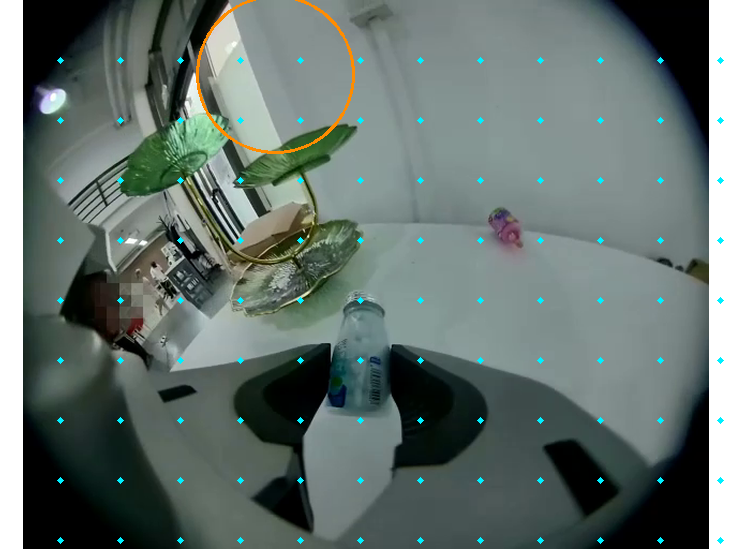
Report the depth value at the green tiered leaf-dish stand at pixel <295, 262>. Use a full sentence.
The camera is separated from the green tiered leaf-dish stand at pixel <295, 262> by 0.272 m.
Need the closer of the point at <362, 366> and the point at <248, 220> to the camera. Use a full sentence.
Checking the point at <362, 366> against the point at <248, 220>, the one with less depth is the point at <362, 366>.
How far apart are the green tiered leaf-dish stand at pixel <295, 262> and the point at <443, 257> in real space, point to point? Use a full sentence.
From the green tiered leaf-dish stand at pixel <295, 262> to the point at <443, 257> it is 0.241 m.
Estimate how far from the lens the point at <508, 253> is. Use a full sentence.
The distance between the lens and the point at <508, 253> is 0.185 m.
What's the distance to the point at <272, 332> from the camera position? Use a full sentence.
The range from the camera to the point at <272, 332> is 0.209 m.
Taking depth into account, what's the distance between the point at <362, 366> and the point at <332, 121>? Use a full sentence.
distance from the point at <362, 366> to the point at <332, 121> is roughly 0.488 m
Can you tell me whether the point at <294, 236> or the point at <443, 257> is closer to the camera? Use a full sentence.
Looking at the point at <294, 236> and the point at <443, 257>, the camera sits closer to the point at <443, 257>.
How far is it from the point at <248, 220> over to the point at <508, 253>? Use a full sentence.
The estimated distance from the point at <508, 253> to the point at <248, 220> is 2.046 m.
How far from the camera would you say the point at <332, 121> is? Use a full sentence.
The camera sees the point at <332, 121> at a depth of 0.317 m.
